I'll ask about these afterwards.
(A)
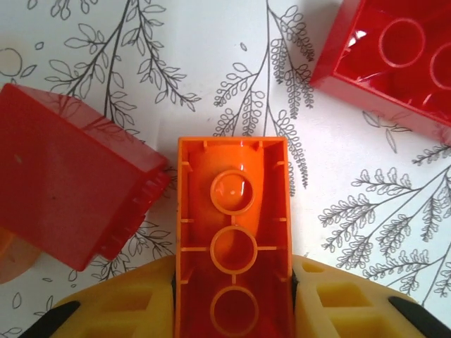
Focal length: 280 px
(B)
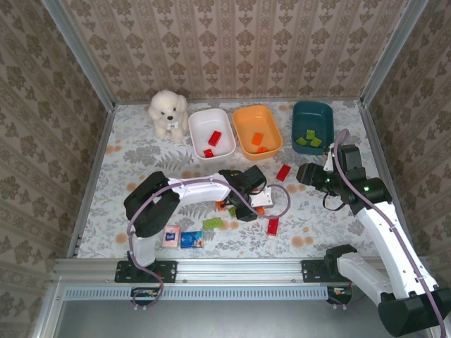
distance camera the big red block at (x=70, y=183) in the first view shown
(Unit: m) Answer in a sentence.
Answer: The big red block at (x=70, y=183) in the first view shown lies at roughly 0.066 m from the camera.
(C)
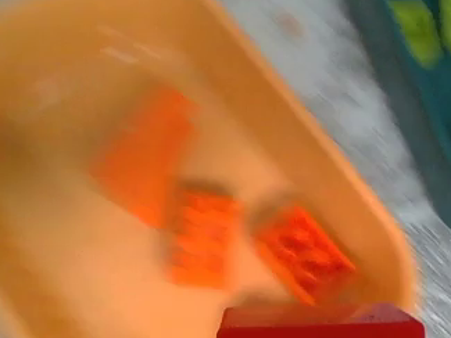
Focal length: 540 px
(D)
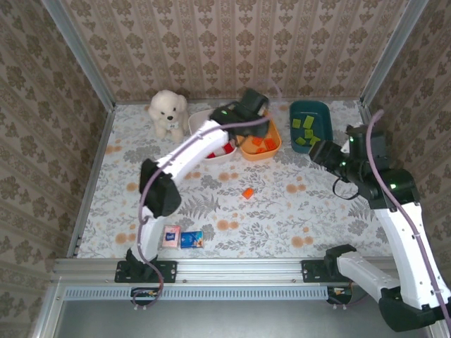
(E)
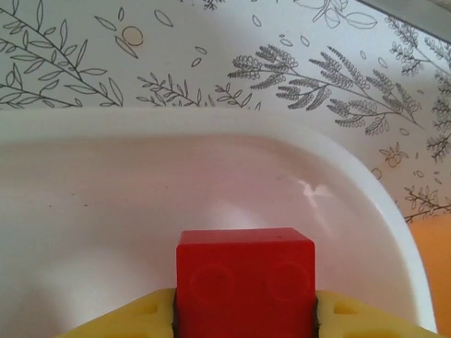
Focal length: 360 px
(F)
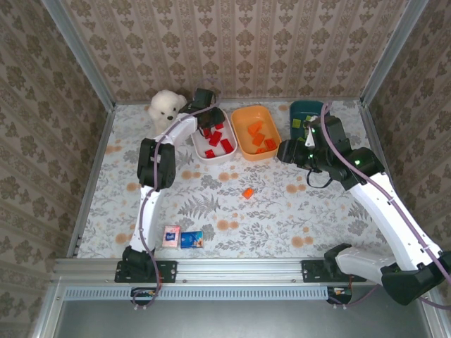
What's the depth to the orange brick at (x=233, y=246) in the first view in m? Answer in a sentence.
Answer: The orange brick at (x=233, y=246) in the first view sits 0.078 m from the camera.
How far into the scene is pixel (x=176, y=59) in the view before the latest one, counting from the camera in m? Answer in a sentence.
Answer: Along the camera's viewing axis, pixel (x=176, y=59) in the view before the latest one is 0.137 m out.
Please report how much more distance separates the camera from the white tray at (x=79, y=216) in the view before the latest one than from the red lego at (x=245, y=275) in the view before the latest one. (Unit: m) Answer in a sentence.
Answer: Relative to the camera, the white tray at (x=79, y=216) in the view before the latest one is deeper than the red lego at (x=245, y=275) in the view before the latest one by 0.029 m.
